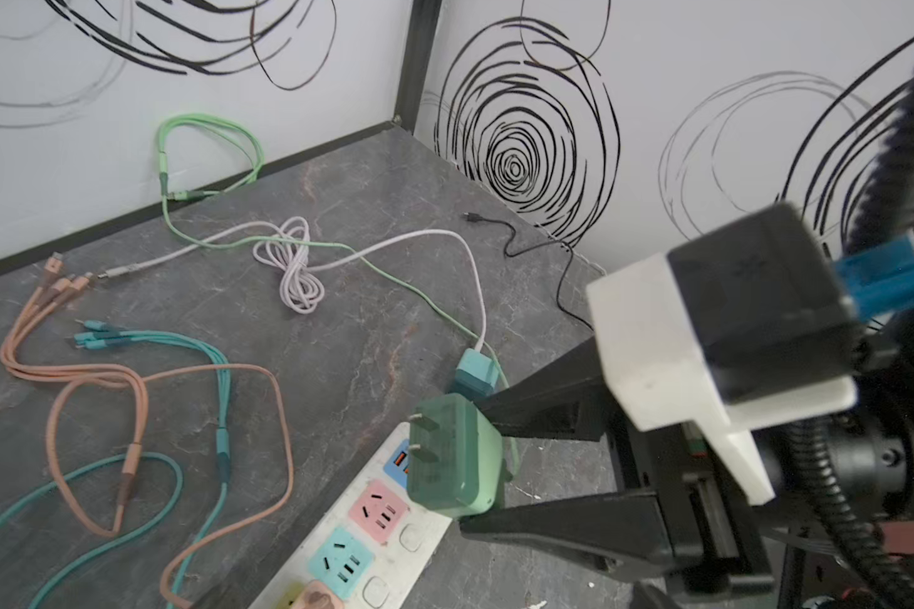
If a photographer sorted just the long power strip and the plug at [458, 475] into near and far layers, would the plug go in the foreground or the background?
the foreground
Would shifting the gripper slightly leftward, as seen by the camera, bring it nearer to the long power strip?
yes
If a tool sits on the left side of the long power strip in the camera's view and pushes it sideways, will the long power strip move away from the gripper?
no
